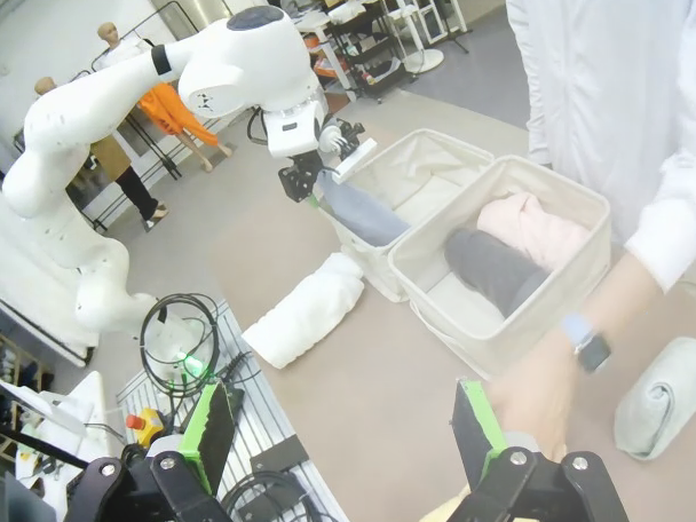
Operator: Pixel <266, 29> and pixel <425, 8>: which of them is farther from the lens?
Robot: pixel <425, 8>
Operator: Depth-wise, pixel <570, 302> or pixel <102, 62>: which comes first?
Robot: pixel <570, 302>
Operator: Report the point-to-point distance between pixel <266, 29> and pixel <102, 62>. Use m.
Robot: about 3.87 m
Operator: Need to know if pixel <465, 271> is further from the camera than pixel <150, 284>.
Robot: nope
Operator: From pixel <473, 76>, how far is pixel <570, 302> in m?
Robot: about 2.77 m
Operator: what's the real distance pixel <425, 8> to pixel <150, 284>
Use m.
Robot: about 3.25 m
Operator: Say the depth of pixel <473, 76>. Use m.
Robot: about 2.81 m
